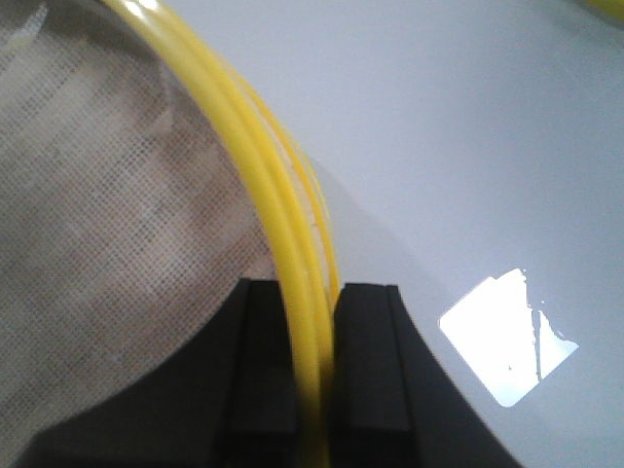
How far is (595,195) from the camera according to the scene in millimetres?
287

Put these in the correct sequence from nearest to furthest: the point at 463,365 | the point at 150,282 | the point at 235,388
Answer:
the point at 235,388 → the point at 150,282 → the point at 463,365

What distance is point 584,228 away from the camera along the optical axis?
285 millimetres

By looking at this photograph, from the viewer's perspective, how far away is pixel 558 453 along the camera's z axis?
270 mm

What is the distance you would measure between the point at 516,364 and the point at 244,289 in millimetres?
215

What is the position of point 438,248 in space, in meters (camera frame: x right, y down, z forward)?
(0.070, 0.008, 0.280)

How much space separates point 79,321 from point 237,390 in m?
0.094

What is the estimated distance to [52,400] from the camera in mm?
156

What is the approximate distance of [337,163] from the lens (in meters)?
0.283

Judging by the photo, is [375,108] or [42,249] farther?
[375,108]

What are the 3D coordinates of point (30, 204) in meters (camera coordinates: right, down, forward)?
(-0.085, -0.009, 0.155)

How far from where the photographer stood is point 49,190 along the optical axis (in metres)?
0.154

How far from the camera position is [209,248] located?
5.96 inches

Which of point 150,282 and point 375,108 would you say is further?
point 375,108

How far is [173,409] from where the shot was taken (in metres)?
0.071

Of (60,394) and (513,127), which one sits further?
(513,127)

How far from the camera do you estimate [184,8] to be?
29.0 cm

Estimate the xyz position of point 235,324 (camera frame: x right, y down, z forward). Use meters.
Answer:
(-0.014, 0.017, 0.094)

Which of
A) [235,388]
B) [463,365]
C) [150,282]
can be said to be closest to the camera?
[235,388]

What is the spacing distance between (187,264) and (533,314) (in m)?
0.205

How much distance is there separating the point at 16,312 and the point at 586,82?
0.310m

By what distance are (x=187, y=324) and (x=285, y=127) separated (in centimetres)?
16.1
